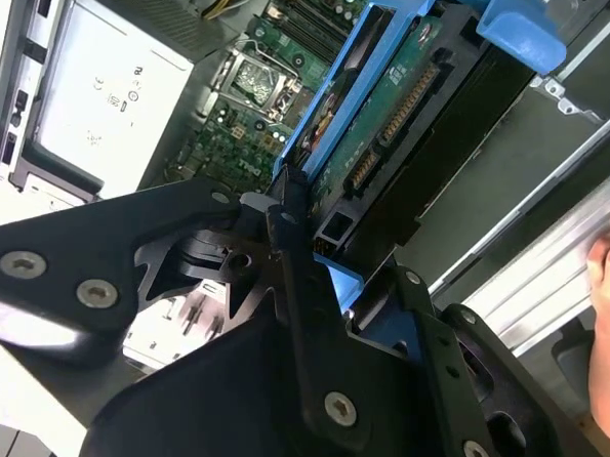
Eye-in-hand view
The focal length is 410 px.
Give me the depth of point x=179, y=314. [centimetres] Number only.
57.1
Can you tell if point x=265, y=88 is more than 70 centimetres away from the camera? Return a boolean.
false
Depth reading at point x=265, y=210? [centimetres] Number only.
12.0
Which has the larger depth value, point x=510, y=19 or point x=335, y=105?
point x=335, y=105
